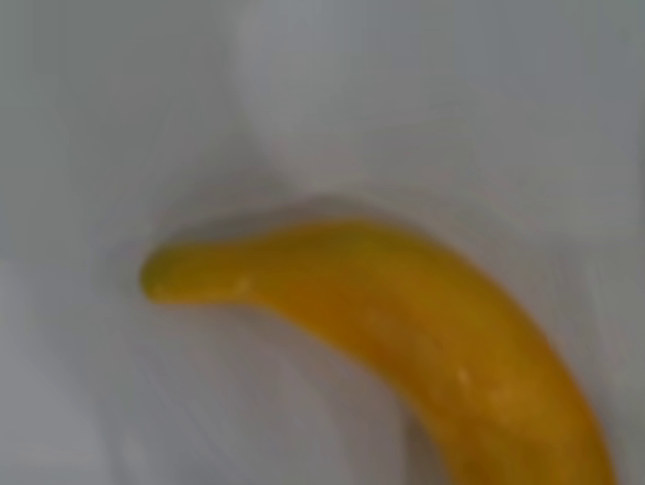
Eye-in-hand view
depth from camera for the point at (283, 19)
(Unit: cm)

21.1 cm

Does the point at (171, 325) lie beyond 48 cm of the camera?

no

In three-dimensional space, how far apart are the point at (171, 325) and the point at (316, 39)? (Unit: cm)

7.7 cm

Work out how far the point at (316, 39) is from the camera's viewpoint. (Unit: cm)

21.2 cm

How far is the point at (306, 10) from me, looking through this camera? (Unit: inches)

8.3 in

